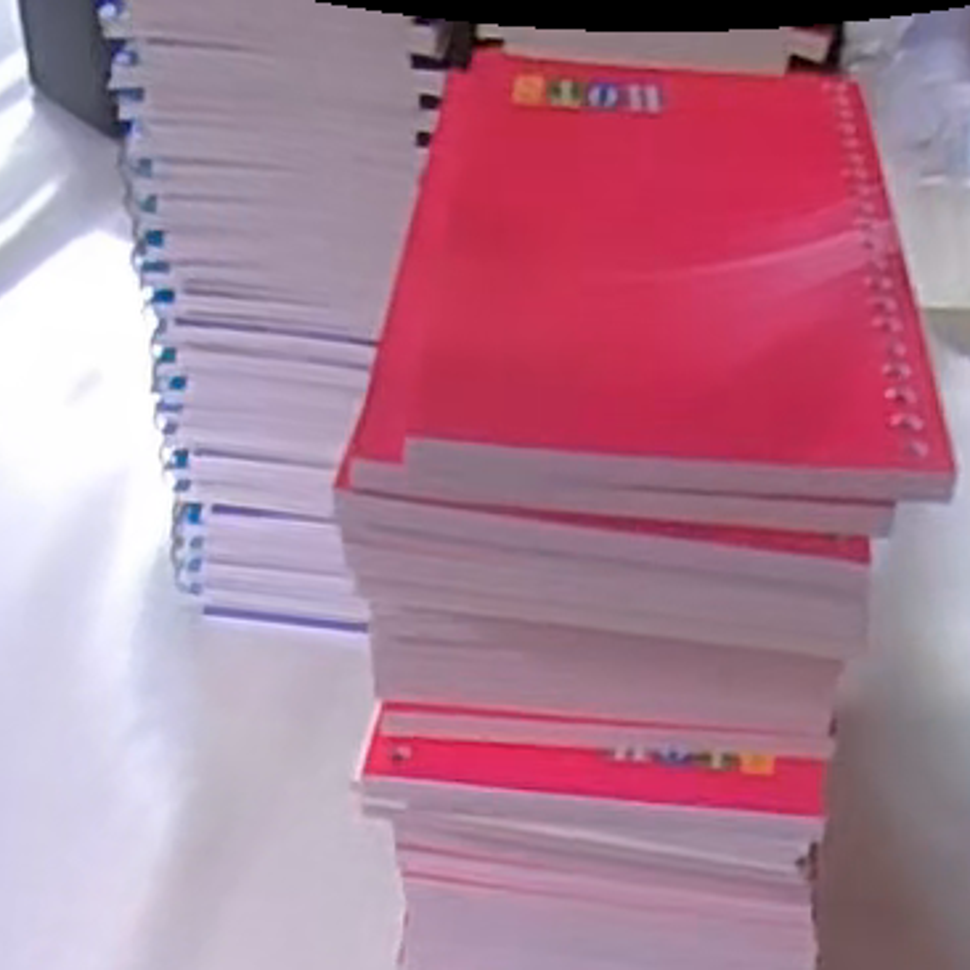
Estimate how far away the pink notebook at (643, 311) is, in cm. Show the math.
Opposite edges: (406, 414), (945, 417)
Real size ≈ 9.3 cm
Apparent size = √((945 - 406)² + (417 - 414)²) = 539 px
Focal length ≈ 1590 px
Depth = focal length · real size / apparent size = 1590 · 9.3 / 539 = 27.4 cm
